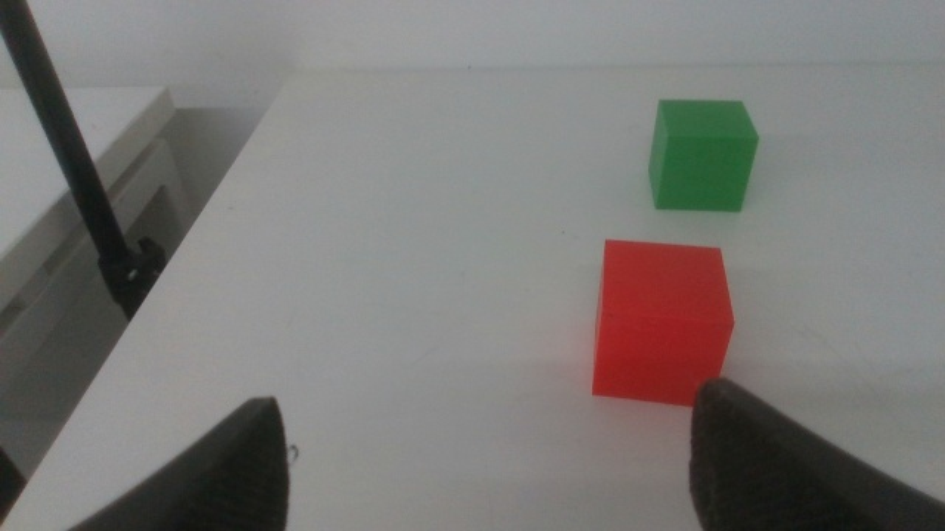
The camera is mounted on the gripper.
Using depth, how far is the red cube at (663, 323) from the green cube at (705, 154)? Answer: 165 millimetres
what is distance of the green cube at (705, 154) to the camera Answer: 393 millimetres
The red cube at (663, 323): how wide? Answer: 52 millimetres
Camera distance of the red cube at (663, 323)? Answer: 268 millimetres
